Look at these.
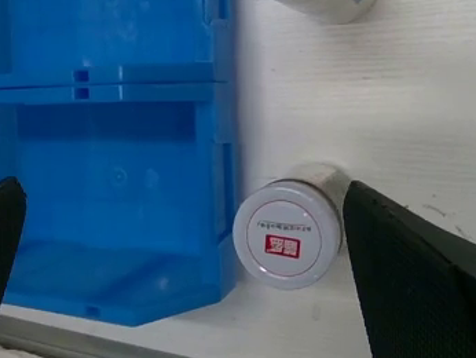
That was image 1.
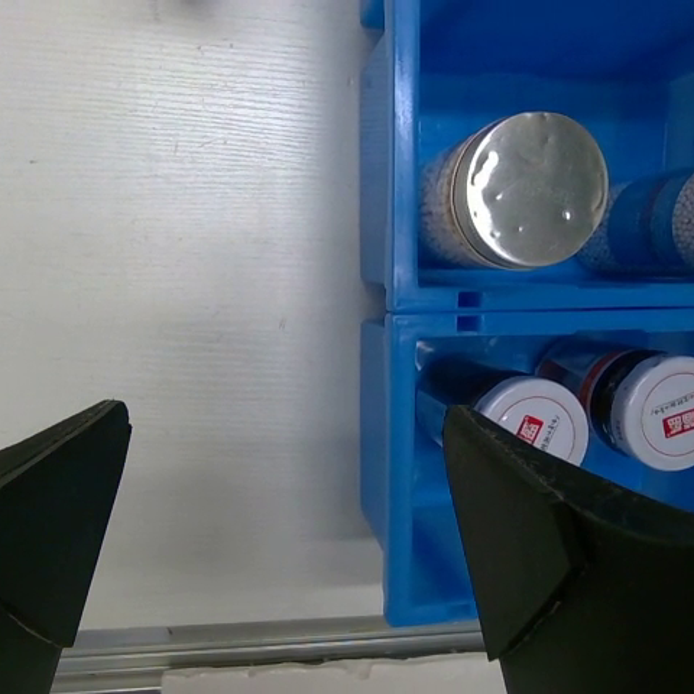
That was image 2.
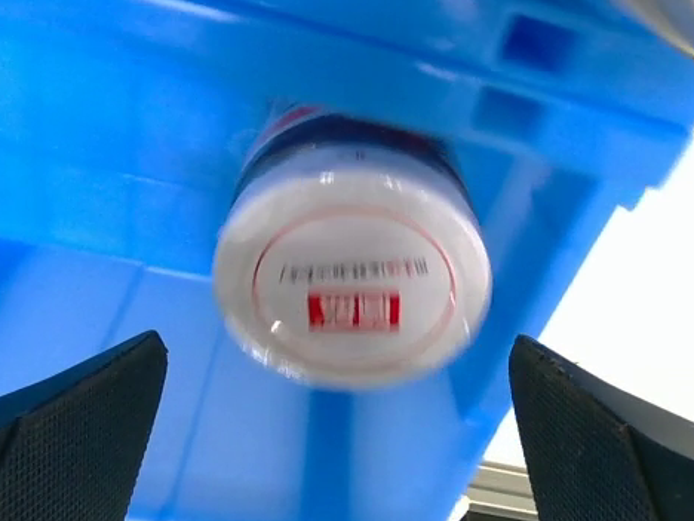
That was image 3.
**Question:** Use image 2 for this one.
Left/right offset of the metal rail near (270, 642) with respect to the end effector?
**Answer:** 1.6 centimeters left

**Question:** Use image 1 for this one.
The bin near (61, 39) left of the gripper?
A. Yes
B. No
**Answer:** A. Yes

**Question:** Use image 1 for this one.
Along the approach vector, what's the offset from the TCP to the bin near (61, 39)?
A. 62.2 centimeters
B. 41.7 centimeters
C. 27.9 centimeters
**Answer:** C. 27.9 centimeters

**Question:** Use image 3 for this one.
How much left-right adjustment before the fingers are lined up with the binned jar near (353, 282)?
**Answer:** 0.5 centimeters right

